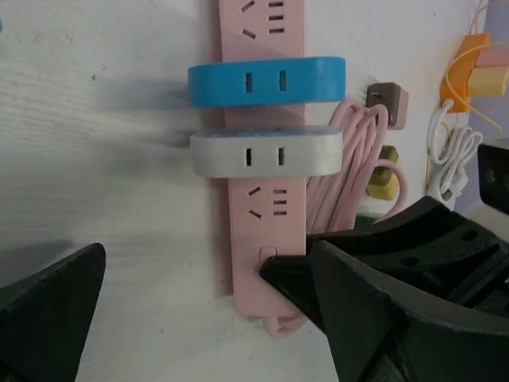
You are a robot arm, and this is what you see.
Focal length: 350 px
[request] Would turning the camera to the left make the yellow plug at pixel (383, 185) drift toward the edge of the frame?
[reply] Yes.
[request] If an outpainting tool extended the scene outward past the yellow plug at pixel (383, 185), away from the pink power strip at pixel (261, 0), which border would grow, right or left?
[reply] Right.
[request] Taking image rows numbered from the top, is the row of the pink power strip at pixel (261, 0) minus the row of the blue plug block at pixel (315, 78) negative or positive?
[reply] Negative.
